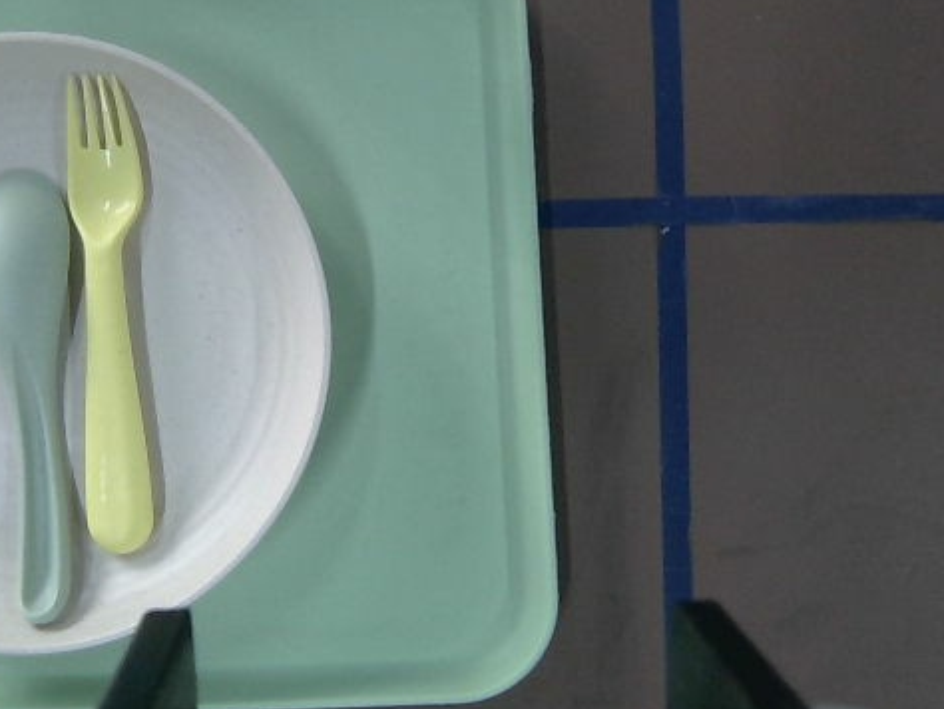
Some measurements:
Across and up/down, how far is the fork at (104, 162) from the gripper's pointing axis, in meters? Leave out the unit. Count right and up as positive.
(-0.099, 0.090)

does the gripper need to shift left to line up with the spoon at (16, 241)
yes

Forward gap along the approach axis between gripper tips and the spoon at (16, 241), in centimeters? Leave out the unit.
15.2

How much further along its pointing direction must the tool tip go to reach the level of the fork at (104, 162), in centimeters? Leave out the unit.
16.1

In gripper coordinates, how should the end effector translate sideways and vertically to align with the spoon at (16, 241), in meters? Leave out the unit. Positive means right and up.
(-0.126, 0.064)

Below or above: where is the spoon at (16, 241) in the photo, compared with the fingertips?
above

